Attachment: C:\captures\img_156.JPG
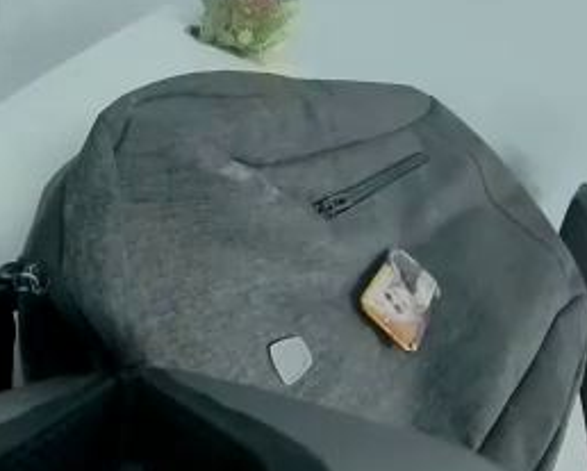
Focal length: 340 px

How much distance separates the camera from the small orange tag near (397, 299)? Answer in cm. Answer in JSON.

{"value_cm": 21.5}

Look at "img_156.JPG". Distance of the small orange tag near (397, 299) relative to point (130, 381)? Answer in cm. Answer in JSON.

{"value_cm": 16.0}

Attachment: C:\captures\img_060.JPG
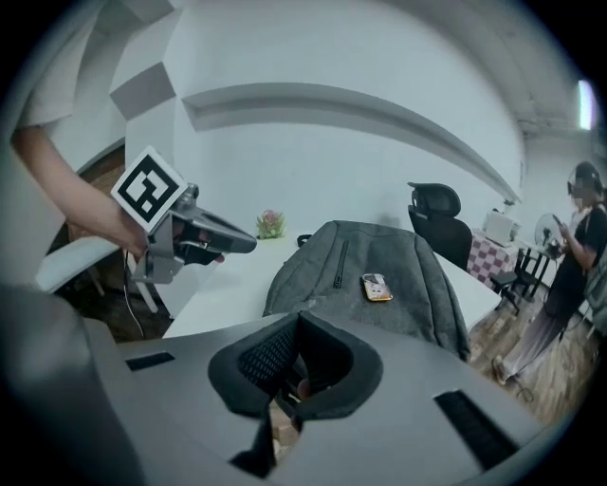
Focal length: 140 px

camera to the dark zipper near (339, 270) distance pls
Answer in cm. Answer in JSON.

{"value_cm": 28.5}

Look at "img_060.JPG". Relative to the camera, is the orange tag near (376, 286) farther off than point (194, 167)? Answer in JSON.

{"value": false}

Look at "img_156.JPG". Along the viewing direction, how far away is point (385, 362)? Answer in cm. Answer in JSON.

{"value_cm": 19.2}

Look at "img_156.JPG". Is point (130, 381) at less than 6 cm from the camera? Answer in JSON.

{"value": false}

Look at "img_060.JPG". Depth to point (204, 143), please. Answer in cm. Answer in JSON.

{"value_cm": 61.7}

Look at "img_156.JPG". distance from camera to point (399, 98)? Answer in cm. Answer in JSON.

{"value_cm": 32.1}

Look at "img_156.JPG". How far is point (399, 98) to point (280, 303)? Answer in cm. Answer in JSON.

{"value_cm": 24.1}

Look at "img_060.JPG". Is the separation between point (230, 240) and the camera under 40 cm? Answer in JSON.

{"value": true}

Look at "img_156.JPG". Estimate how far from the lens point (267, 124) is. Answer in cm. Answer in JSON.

{"value_cm": 18.8}

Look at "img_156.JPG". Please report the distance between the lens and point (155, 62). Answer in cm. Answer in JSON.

{"value_cm": 33.1}

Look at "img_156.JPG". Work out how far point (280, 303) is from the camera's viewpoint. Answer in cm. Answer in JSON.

{"value_cm": 16.7}

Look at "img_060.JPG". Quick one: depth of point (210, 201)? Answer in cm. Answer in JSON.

{"value_cm": 73.6}

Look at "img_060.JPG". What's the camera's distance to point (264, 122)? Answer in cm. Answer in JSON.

{"value_cm": 62.8}

